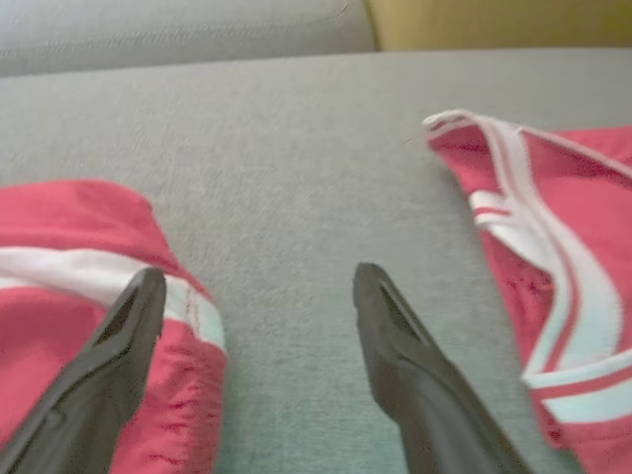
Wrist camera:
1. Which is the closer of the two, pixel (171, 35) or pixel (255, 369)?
Pixel (255, 369).
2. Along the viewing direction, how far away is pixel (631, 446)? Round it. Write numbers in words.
Fifteen centimetres.
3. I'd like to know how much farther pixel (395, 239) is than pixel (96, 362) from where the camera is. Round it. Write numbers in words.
Fourteen centimetres.
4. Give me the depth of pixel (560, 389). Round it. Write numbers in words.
Sixteen centimetres.
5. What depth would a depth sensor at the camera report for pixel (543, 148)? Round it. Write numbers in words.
Twenty-two centimetres.
